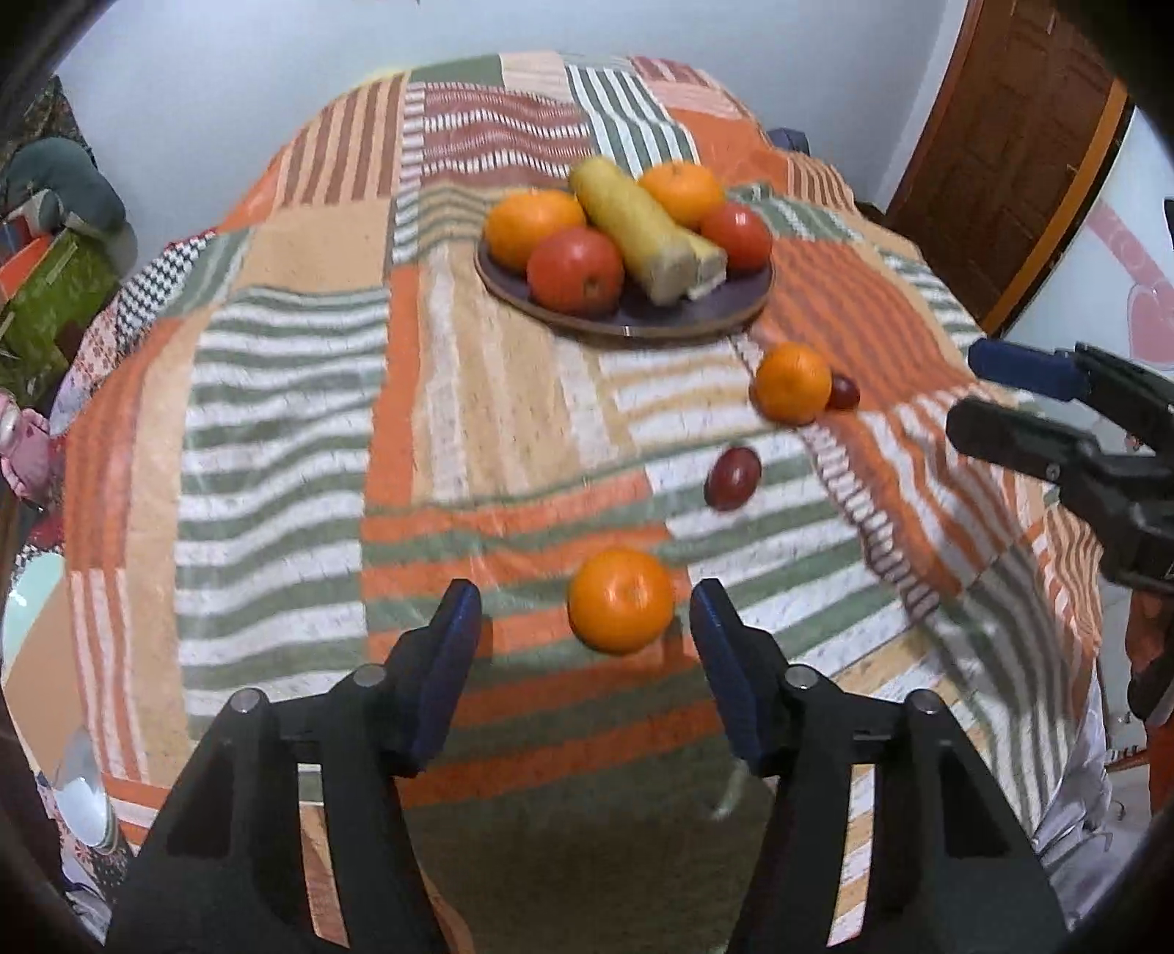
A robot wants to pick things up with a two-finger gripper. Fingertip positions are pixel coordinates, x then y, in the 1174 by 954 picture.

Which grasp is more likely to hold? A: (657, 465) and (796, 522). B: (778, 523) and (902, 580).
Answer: A

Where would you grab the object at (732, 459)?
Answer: [[688, 459], [776, 507]]

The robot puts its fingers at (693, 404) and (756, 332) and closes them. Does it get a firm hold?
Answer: No

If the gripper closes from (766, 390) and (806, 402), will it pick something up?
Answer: No

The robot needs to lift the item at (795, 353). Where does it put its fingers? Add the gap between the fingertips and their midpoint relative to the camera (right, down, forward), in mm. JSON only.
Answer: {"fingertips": [[733, 382], [836, 410]], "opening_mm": 54, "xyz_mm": [95, -37, 200]}

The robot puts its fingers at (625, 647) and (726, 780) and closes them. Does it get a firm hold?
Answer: No

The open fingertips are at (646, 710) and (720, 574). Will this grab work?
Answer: No

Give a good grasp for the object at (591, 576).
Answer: [[539, 589], [702, 622]]

